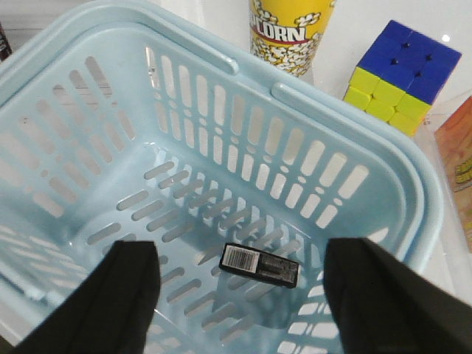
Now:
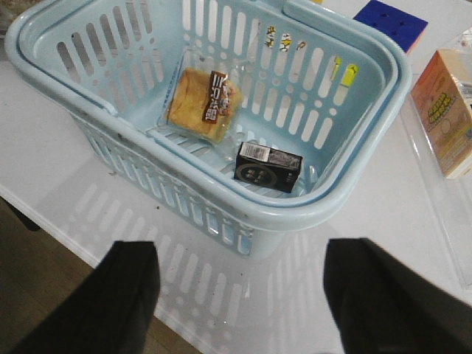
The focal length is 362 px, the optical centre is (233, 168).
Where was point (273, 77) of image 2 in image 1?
[264, 154]
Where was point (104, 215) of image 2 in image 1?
hidden
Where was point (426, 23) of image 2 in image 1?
[459, 55]
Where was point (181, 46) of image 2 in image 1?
[152, 104]
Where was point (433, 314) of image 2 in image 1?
on the gripper
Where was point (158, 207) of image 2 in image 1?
hidden
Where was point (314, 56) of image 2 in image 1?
[313, 147]
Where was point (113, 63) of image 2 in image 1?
[65, 145]
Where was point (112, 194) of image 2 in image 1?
hidden
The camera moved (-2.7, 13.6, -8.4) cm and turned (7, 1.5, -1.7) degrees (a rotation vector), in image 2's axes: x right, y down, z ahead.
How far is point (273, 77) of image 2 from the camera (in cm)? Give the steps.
Same point in image 1: (264, 154)
Lens distortion: small
Without the rotation = (264, 154) rotated by (-7, -1.5, 1.7) degrees = (254, 199)
Shift in y = 199 - 77 = 122 px
Pixels from centre = 199 - 168 = 31 px
Depth = (focal length × move down - pixels from centre × move ahead) / shift = (362 × 13.6 - 31 × (-8.4)) / 122 = (4923.2 - (-260.4)) / 122 = 5183.6 / 122 = 42.5 cm
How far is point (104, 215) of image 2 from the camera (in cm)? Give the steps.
Same point in image 1: hidden, so can't triangulate
Depth ≈ 42.3 cm
